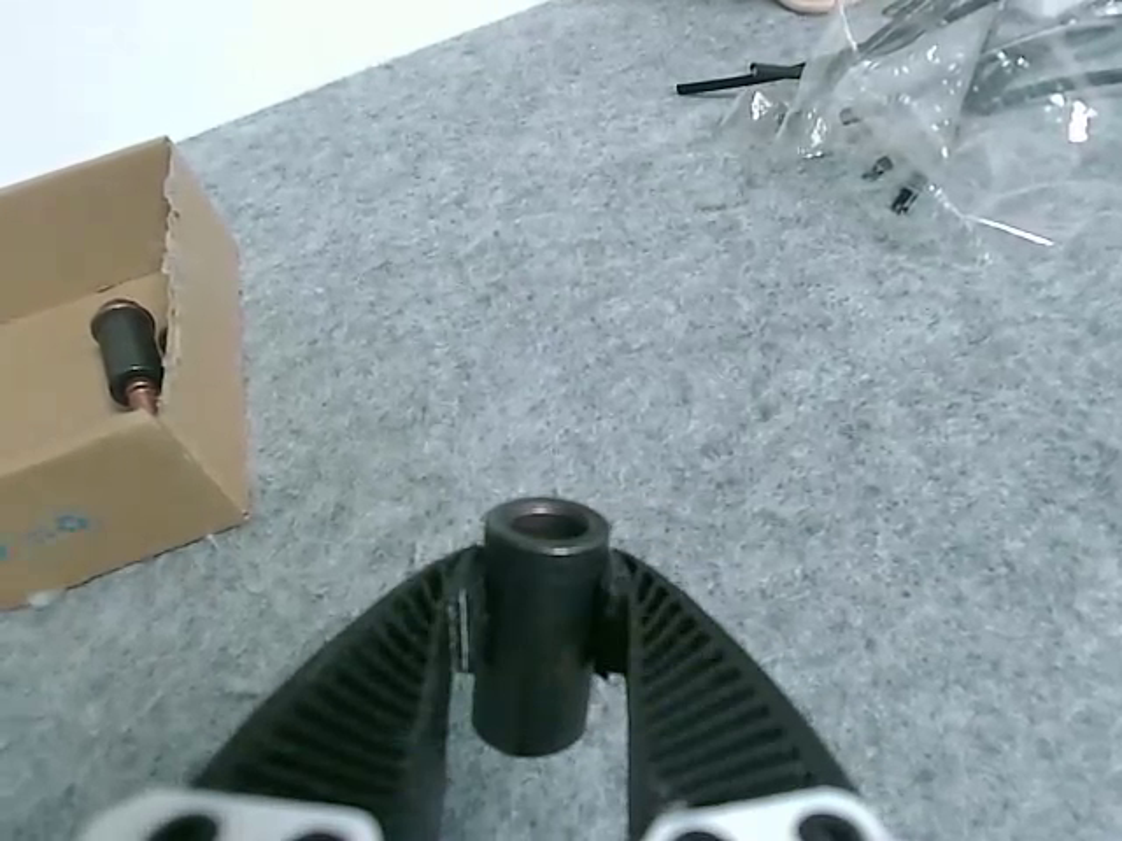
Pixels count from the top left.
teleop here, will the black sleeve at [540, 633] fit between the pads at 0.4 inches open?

No.

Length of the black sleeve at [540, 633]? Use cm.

4.1

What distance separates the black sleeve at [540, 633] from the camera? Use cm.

12.1

